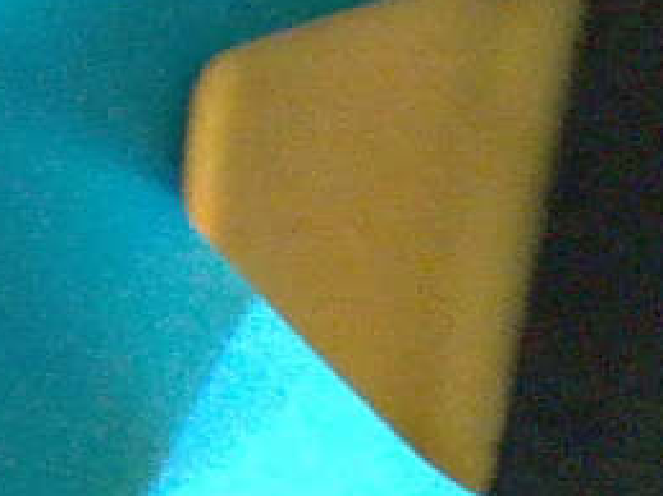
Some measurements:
Camera distance of the spot at (x=90, y=282)?
9.0 centimeters
how far away is the spot at (x=200, y=300) from the camera in this shot
9.8 centimeters
Nearer to camera: the spot at (x=180, y=369), or the spot at (x=382, y=297)?
the spot at (x=382, y=297)
